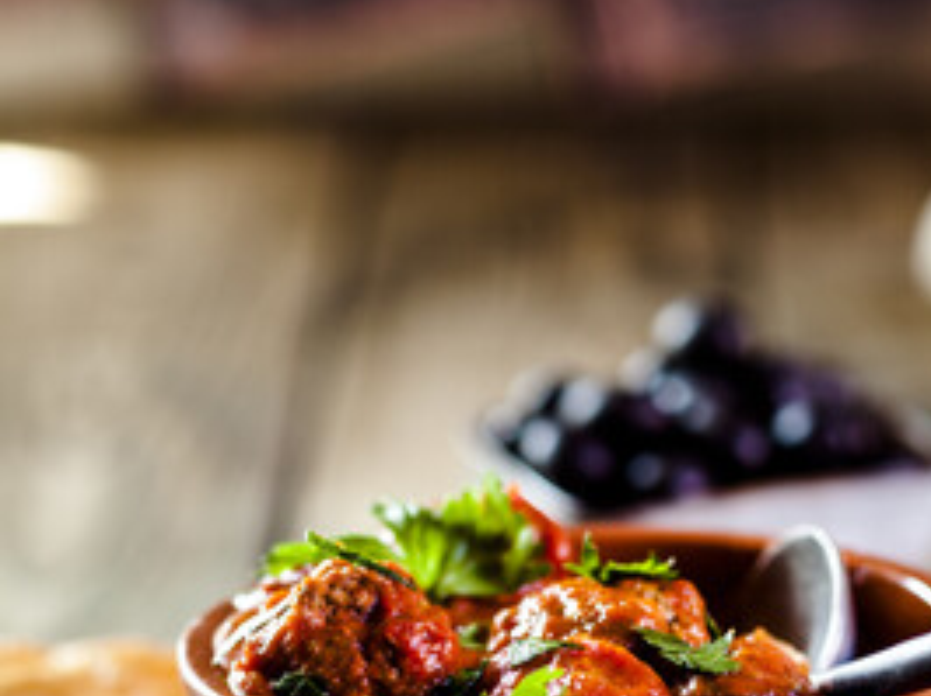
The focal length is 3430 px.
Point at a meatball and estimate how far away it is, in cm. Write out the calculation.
Pixel: (344, 638)
Edges: (225, 634), (474, 655)
Apparent size = sqrt((474 - 225)^2 + (655 - 634)^2) = 250 px
Actual size: about 4.4 cm
Depth = focal length * actual size / apparent size = 3430 * 4.4 / 250 = 60.4 cm
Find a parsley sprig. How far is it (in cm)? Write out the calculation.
Pixel: (439, 543)
Edges: (267, 554), (540, 543)
Apparent size = sqrt((540 - 267)^2 + (554 - 543)^2) = 273 px
Actual size: about 5.1 cm
Depth = focal length * actual size / apparent size = 3430 * 5.1 / 273 = 64.1 cm
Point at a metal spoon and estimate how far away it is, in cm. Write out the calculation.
Pixel: (803, 596)
Edges: (778, 540), (831, 666)
Apparent size = sqrt((831 - 778)^2 + (666 - 540)^2) = 137 px
Actual size: about 2.6 cm
Depth = focal length * actual size / apparent size = 3430 * 2.6 / 137 = 65.1 cm
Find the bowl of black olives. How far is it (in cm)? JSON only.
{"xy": [729, 442], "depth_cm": 87.1}
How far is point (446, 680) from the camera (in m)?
0.605
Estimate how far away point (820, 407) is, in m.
0.878
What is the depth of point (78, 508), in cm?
105.7
